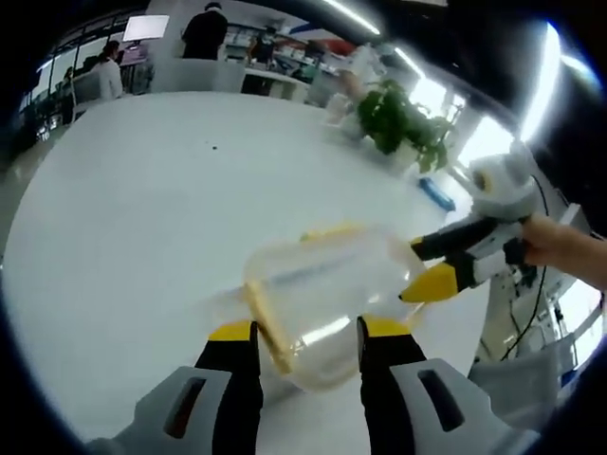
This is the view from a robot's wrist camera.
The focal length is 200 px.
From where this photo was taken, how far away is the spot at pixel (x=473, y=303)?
Looks like 30.5 cm.
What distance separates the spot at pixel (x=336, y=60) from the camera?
Approximately 325.1 cm.
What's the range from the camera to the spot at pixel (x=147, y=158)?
Around 25.5 cm.
